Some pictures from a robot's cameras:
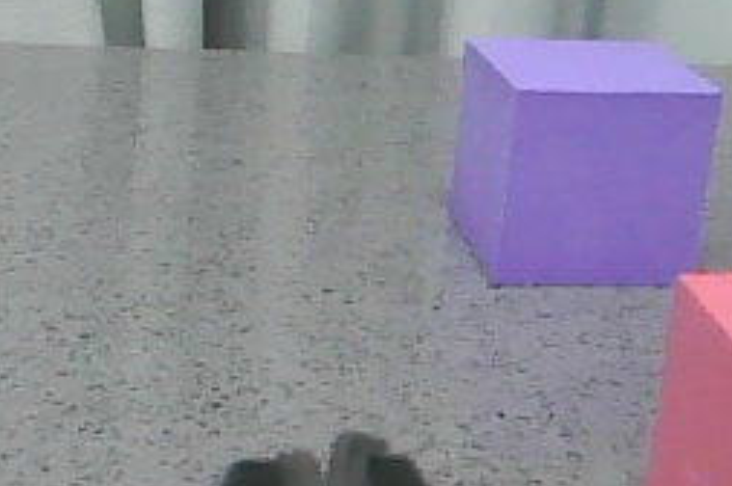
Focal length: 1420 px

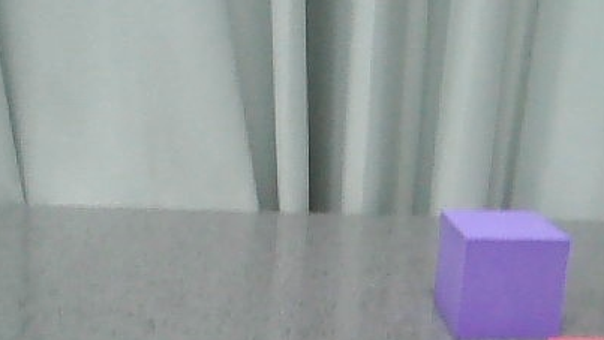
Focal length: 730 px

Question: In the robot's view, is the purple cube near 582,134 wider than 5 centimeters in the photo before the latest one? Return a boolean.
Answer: True

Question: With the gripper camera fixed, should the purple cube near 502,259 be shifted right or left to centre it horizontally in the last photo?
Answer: Left.

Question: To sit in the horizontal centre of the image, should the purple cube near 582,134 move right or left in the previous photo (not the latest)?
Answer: Left.

